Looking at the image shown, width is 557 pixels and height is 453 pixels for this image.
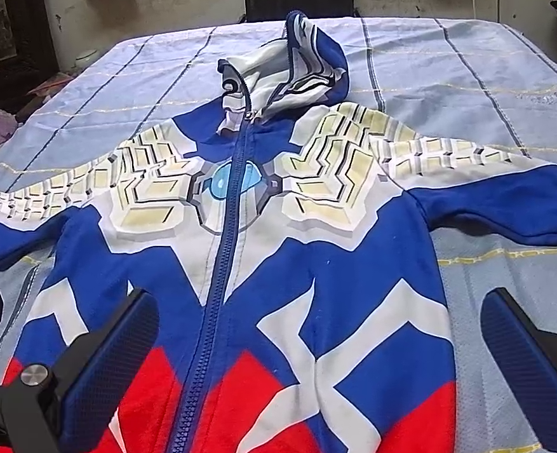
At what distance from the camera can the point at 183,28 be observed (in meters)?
1.50

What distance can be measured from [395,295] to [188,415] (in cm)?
15.5

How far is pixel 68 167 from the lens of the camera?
1.484 feet

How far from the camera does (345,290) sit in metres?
0.27

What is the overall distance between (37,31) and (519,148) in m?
1.94

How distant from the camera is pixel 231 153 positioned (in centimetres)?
39.5

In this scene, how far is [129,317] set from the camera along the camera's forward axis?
0.326ft

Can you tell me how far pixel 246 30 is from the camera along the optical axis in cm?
74.3

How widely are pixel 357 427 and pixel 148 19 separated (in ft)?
5.72

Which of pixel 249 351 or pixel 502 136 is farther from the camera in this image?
pixel 502 136

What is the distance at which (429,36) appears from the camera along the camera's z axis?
635 millimetres

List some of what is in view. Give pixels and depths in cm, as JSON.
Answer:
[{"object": "hoodie", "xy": [247, 308], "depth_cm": 26.2}]

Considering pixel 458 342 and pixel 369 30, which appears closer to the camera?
pixel 458 342

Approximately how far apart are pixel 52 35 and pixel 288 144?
5.973ft

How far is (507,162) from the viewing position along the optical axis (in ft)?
1.03

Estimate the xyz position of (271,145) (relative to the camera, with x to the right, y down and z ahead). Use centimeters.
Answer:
(-0.8, -8.3, 39.6)

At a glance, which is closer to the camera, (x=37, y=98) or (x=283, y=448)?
(x=283, y=448)

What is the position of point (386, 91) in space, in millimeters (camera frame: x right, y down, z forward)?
(144, -180, 490)
